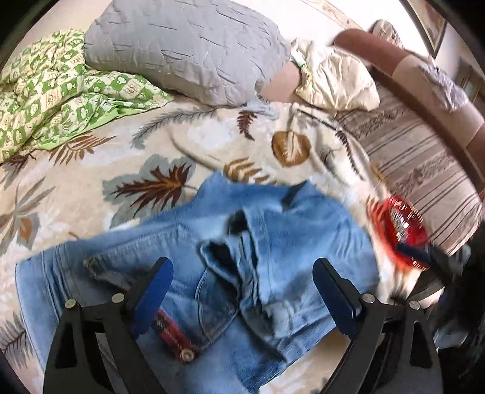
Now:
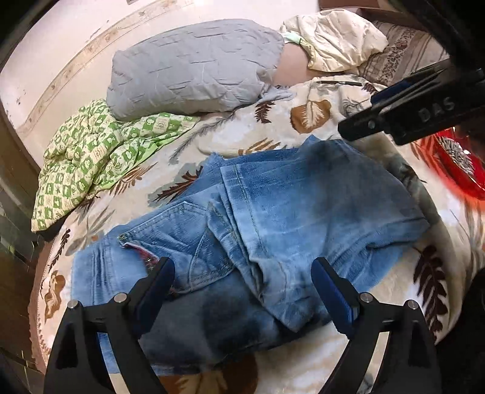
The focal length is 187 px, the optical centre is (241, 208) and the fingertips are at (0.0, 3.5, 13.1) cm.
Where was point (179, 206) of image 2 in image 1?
[172, 232]
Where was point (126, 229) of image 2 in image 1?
[95, 249]
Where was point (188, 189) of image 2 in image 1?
[180, 207]
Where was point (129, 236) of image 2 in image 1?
[101, 262]
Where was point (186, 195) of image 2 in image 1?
[179, 215]
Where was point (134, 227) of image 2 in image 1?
[108, 248]
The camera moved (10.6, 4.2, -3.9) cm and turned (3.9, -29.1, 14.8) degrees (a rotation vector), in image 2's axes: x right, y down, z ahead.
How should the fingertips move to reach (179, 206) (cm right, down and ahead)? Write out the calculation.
In image 1: (172, 232)
Lens distortion: small
Without the rotation = (172, 232) rotated by (-3.9, 29.1, -14.8) degrees = (279, 248)
Parallax in x = 279 - 179 = 100 px
Pixels from centre = 279 - 241 = 38 px
Depth = (focal length × move right - pixels from centre × move ahead) / parallax = (187 × 10.6 - 38 × (-3.9)) / 100 = (1982.2 - (-148.2)) / 100 = 2130.4 / 100 = 21.3 cm
Right of the camera ≈ -7.4 cm
Down from the camera ≈ -0.2 cm
Offset = (right, down, depth) - fingertips = (-7.4, -0.2, 21.3) - (0.0, 3.5, 13.1) = (-7.4, -3.7, 8.2) cm
Between the fingers? no
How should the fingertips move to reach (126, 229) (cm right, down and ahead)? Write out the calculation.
In image 1: (95, 249)
Lens distortion: large, but it mostly cancels out here
Without the rotation = (95, 249) rotated by (-3.9, 29.1, -14.8) degrees = (223, 272)
Parallax in x = 223 - 126 = 97 px
Pixels from centre = 223 - 241 = -18 px
Depth = (focal length × move right - pixels from centre × move ahead) / parallax = (187 × 10.6 - (-18) × (-3.9)) / 97 = (1982.2 - 70.2) / 97 = 1912 / 97 = 19.7 cm
Right of the camera ≈ -14.2 cm
Down from the camera ≈ 2.6 cm
Offset = (right, down, depth) - fingertips = (-14.2, 2.6, 19.7) - (0.0, 3.5, 13.1) = (-14.2, -0.9, 6.6) cm
Between the fingers? no
